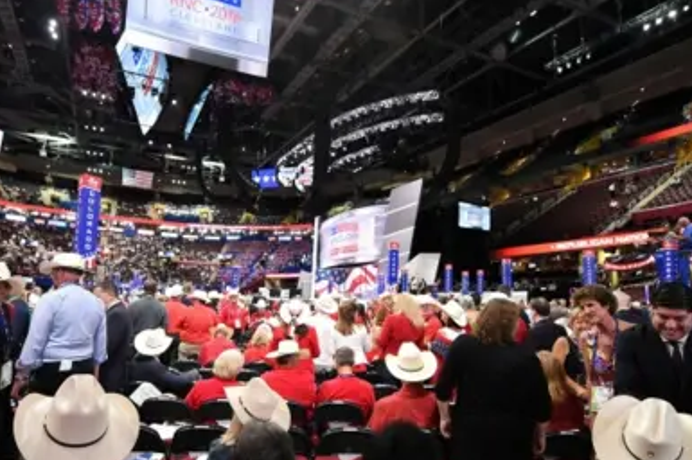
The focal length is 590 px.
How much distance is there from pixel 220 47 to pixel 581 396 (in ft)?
25.3

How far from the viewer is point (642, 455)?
1798mm

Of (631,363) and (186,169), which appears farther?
(186,169)

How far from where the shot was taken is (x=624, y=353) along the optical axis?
3.12 metres

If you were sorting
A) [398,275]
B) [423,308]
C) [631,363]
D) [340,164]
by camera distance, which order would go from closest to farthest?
1. [631,363]
2. [423,308]
3. [398,275]
4. [340,164]

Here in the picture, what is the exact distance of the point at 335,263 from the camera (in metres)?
23.9

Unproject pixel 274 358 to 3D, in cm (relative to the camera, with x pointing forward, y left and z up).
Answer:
(483, 60, -107)

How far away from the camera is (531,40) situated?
56.5ft

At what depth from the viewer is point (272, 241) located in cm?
4317

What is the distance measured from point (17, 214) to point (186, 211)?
12.4m

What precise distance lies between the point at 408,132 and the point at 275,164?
8012 millimetres

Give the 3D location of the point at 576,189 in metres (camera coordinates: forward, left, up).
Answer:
(27.02, -10.31, 1.78)

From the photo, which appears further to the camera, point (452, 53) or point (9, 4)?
point (452, 53)

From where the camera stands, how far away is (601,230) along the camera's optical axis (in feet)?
84.2

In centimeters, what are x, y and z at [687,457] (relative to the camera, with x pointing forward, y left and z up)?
(182, -105, -70)

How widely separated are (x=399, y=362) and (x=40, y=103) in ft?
83.5

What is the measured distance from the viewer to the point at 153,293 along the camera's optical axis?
7250 millimetres

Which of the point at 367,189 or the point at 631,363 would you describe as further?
the point at 367,189

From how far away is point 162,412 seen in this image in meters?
4.26

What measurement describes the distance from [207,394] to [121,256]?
3752 centimetres

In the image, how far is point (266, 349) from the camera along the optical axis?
6.79 meters

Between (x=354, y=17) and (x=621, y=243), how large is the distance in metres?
14.7

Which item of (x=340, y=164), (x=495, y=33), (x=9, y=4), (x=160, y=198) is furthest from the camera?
(x=160, y=198)
